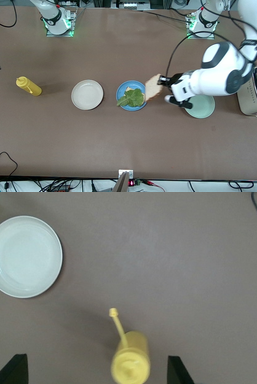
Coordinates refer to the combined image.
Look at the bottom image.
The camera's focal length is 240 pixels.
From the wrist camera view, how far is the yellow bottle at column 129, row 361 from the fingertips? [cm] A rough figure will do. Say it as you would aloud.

Twenty-five centimetres.

